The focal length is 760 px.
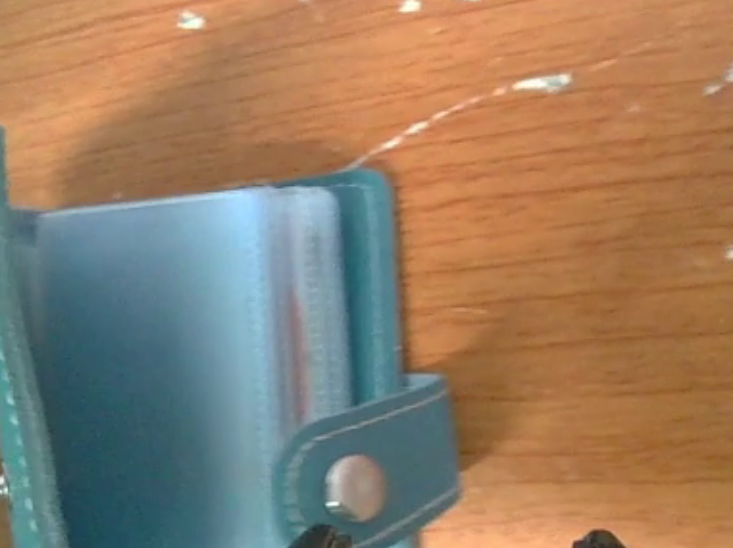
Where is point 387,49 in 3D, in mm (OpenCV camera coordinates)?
(5, -46, 156)

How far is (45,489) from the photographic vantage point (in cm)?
13.0

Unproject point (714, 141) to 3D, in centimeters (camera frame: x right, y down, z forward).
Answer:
(6.2, -2.4, 13.0)

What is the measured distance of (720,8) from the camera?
0.131 metres

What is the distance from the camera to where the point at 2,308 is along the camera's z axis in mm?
131

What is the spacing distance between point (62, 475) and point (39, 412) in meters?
0.025

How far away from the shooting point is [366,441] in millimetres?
119

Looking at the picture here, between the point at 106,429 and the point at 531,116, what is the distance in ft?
0.331

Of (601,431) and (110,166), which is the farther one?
(110,166)

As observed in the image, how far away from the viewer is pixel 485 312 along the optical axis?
0.472 ft

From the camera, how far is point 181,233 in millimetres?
143

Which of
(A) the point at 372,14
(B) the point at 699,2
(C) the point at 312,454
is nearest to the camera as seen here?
(C) the point at 312,454

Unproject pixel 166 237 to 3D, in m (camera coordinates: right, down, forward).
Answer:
(-0.036, -0.007, 0.144)

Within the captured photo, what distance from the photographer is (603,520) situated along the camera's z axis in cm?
13.2

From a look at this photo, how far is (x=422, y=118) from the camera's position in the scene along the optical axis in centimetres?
15.2

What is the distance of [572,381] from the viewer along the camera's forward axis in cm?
13.6

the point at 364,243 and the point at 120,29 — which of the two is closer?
the point at 364,243

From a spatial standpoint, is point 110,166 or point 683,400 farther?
point 110,166

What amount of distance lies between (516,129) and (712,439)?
0.068 metres

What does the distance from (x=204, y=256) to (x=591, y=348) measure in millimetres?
72

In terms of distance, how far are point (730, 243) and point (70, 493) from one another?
13.3 centimetres

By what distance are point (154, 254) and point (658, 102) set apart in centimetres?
9.7

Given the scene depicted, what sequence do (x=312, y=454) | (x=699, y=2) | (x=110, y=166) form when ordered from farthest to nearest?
(x=110, y=166)
(x=699, y=2)
(x=312, y=454)
